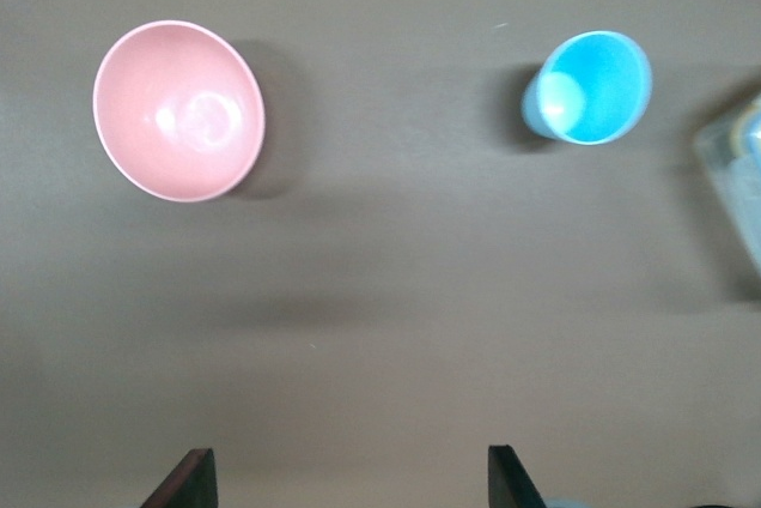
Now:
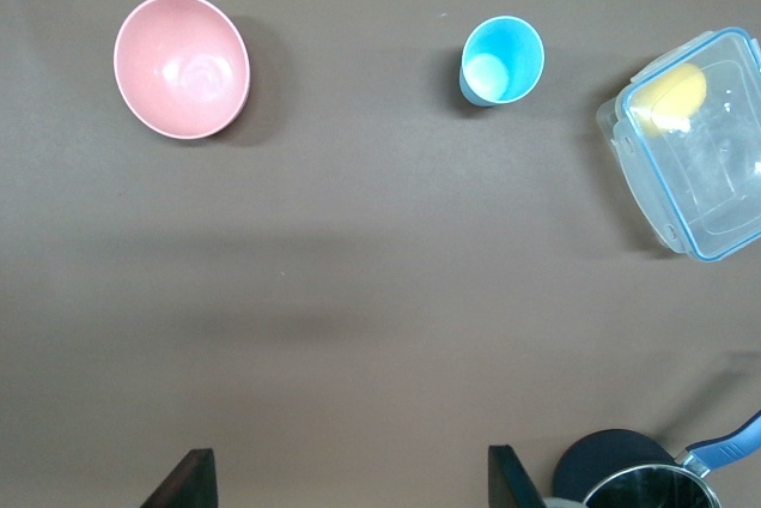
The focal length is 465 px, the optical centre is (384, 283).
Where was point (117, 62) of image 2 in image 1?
[99, 112]
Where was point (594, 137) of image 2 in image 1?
[690, 168]
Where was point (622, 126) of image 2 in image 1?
[747, 164]
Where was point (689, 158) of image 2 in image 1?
out of view
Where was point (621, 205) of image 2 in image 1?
[722, 249]
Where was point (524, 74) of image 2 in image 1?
[612, 102]
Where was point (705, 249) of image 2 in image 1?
out of view
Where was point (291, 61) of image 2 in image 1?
[312, 93]
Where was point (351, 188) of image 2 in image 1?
[391, 243]
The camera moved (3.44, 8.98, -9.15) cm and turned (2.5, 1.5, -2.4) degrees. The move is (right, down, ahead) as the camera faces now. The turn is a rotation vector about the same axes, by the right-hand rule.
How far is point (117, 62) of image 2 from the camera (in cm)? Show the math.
In image 1: (99, 112)
Lens distortion: small
With the camera's turn undone = (99, 112) rotated by (-2.5, -1.5, 2.4) degrees = (94, 120)
Parallax in y = 120 − 62 = 58 px
Pixels from centre = 120 − 283 = -163 px
Depth = (focal length × move down − pixels from centre × move ahead) ÷ parallax = (465 × 8.98 − (-163) × (-9.15)) ÷ 58 = (4175.7 − 1491.45) ÷ 58 = 2684.25 ÷ 58 = 46.3 cm
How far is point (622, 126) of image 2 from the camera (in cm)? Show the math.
In image 1: (747, 164)
Lens distortion: small
With the camera's turn undone = (747, 164) rotated by (-2.5, -1.5, 2.4) degrees = (729, 202)
Parallax in x = 729 − 622 = 107 px
Pixels from centre = 729 − 384 = 345 px
Depth = (focal length × move right − pixels from centre × move ahead) ÷ parallax = (465 × 3.44 − 345 × (-9.15)) ÷ 107 = (1599.6 − (-3156.75)) ÷ 107 = 4756.35 ÷ 107 = 44.5 cm
